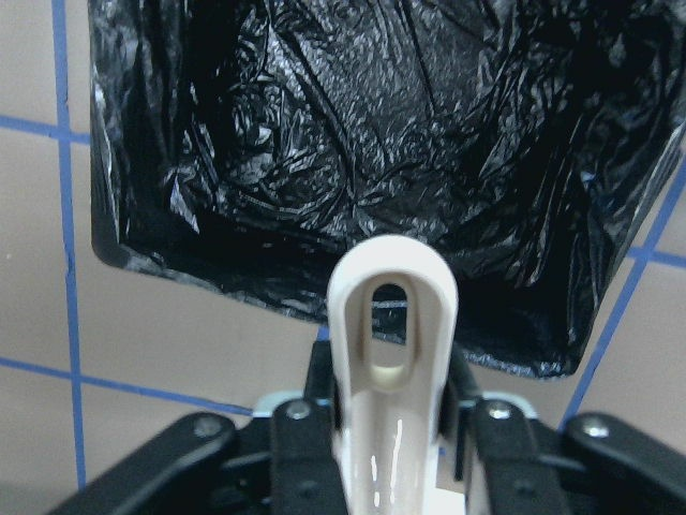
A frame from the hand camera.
Please compare the point at (118,333) and the point at (595,465) and say which is nearer to the camera. Answer in JSON.
Answer: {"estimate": "point at (595,465)"}
What distance is the point at (232,180) from the camera at? Report lengths in inches. Answer in JSON.
Answer: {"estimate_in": 14.9}
Less than 20 inches from the camera: is that where the point at (214,222) is? Answer in JSON.
Answer: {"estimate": true}
What is the distance between the camera and the point at (213,330)? Report lengths in inches. Answer in JSON.
Answer: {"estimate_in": 17.9}
Judging from the image, how far is the point at (595,465) from the point at (214,222)? Report lengths in inches. Answer in JSON.
Answer: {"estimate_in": 12.9}
